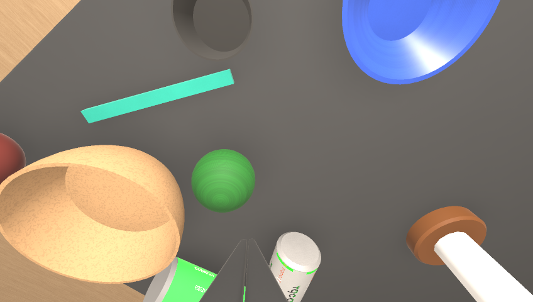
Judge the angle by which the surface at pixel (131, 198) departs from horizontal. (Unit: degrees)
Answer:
0°.
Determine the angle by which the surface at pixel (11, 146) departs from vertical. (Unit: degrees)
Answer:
20°.
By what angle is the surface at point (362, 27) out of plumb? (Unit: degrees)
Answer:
45°.
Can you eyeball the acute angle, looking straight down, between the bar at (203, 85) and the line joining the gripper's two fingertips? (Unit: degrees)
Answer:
14°.
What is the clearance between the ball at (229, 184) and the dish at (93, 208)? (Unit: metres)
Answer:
0.016 m.
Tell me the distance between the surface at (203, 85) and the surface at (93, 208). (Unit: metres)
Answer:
0.181 m.
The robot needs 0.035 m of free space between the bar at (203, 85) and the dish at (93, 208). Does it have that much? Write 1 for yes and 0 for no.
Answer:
0
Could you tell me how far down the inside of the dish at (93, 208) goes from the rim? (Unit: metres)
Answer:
0.051 m.
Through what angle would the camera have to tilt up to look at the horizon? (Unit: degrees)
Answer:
62°.
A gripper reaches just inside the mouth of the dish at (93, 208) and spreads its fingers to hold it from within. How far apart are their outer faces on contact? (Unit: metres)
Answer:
0.132 m.
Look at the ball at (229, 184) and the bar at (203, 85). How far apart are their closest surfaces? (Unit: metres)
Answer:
0.050 m.
